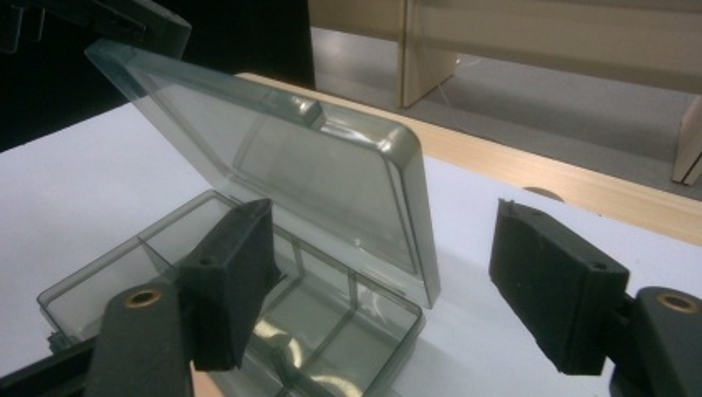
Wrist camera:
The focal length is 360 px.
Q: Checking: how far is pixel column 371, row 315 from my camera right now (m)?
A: 0.233 meters
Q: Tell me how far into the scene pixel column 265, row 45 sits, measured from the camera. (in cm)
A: 126.5 centimeters
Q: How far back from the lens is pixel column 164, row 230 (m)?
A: 0.264 meters
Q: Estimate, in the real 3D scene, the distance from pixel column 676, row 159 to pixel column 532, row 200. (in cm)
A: 160.1 centimeters
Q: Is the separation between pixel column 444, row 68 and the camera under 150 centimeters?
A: nope
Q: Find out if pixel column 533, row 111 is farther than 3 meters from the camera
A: nope
